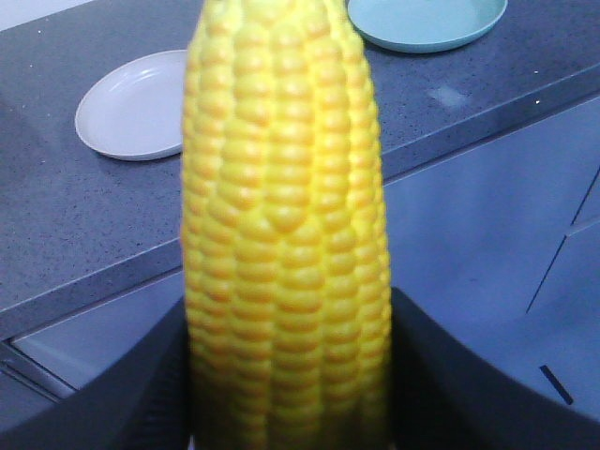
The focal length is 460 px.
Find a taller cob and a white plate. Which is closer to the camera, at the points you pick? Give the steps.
Taller cob: pixel (286, 260), depth ≈ 8.6 cm
White plate: pixel (127, 117), depth ≈ 58.5 cm
Compare the depths: 8.6 < 58.5
Closer to the camera: taller cob
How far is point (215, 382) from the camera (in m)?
0.09
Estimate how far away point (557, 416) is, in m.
0.06
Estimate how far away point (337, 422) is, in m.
0.09
